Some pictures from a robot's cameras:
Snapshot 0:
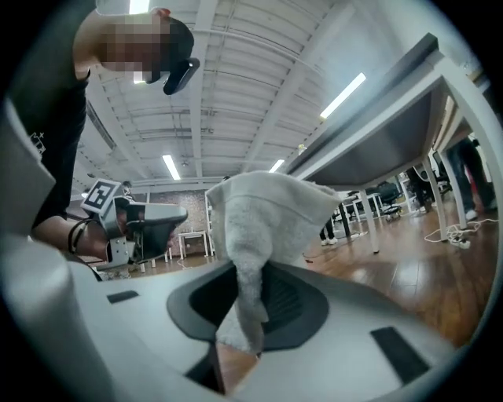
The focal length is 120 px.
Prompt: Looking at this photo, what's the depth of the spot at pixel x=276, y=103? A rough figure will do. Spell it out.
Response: Two hundred nine centimetres

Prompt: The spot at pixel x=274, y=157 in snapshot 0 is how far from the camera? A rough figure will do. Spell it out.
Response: Four hundred forty-eight centimetres

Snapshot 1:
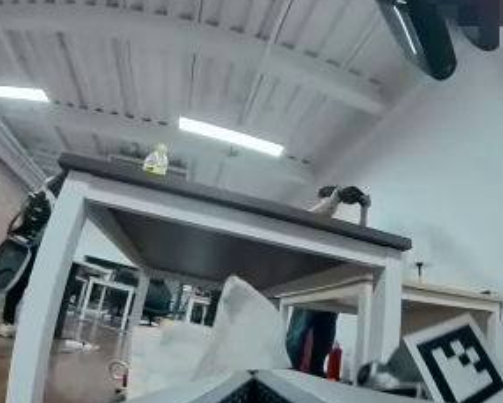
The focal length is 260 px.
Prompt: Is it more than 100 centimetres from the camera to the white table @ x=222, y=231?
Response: No

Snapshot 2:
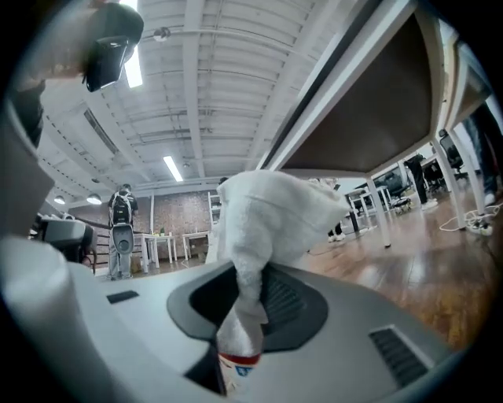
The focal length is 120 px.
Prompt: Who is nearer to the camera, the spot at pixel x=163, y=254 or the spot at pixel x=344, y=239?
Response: The spot at pixel x=344, y=239

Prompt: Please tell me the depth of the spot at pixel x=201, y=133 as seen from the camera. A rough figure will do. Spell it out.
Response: Two hundred seventy-one centimetres

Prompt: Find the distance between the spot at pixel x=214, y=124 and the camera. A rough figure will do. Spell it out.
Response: Two hundred fifty-seven centimetres

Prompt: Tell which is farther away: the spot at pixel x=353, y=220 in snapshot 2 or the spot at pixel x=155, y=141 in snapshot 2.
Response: The spot at pixel x=155, y=141 in snapshot 2

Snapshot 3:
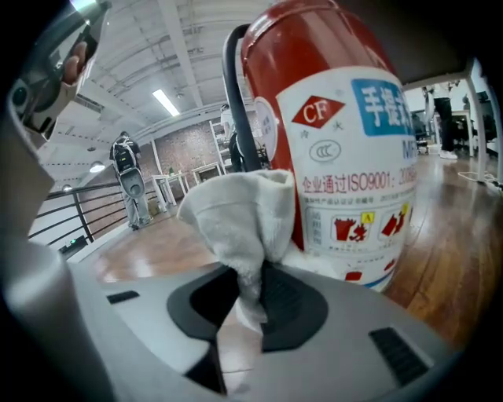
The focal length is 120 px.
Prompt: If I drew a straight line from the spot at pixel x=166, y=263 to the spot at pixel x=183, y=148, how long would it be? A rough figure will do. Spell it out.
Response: Four hundred thirty-three centimetres

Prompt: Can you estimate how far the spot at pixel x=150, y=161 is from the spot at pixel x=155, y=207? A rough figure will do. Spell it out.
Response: Two hundred twenty-six centimetres

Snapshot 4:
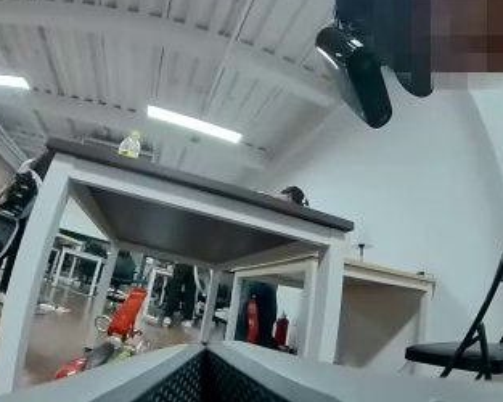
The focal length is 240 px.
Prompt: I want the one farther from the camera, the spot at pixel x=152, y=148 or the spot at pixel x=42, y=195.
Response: The spot at pixel x=152, y=148

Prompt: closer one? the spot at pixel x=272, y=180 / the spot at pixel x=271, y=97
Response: The spot at pixel x=271, y=97

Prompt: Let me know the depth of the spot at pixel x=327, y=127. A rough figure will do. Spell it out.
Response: Three hundred six centimetres

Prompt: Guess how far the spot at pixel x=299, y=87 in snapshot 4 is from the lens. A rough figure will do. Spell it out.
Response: Two hundred sixty-seven centimetres

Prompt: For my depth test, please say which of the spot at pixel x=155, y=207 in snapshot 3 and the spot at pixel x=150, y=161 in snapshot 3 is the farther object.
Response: The spot at pixel x=150, y=161 in snapshot 3

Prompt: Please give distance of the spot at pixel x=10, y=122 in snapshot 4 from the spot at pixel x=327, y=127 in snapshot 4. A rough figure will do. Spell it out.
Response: Six hundred twenty-one centimetres

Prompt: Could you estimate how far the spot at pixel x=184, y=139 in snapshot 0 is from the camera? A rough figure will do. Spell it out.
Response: Two hundred seventy-three centimetres

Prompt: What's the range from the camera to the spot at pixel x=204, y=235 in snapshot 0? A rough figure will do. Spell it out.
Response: Three hundred sixty-six centimetres

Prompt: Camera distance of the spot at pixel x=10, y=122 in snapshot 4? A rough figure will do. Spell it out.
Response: Three hundred sixty-two centimetres

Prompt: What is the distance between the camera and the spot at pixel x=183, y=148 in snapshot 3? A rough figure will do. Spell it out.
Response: Three hundred sixty-nine centimetres

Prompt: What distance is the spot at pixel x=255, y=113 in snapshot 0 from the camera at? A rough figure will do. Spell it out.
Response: Two hundred forty-six centimetres

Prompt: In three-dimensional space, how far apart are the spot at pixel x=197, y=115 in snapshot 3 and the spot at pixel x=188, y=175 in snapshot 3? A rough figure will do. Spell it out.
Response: Two hundred twenty-three centimetres

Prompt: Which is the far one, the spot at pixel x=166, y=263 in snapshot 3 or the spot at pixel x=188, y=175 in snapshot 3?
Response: The spot at pixel x=188, y=175 in snapshot 3

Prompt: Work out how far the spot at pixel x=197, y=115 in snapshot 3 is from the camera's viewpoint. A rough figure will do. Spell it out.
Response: Three hundred forty-nine centimetres

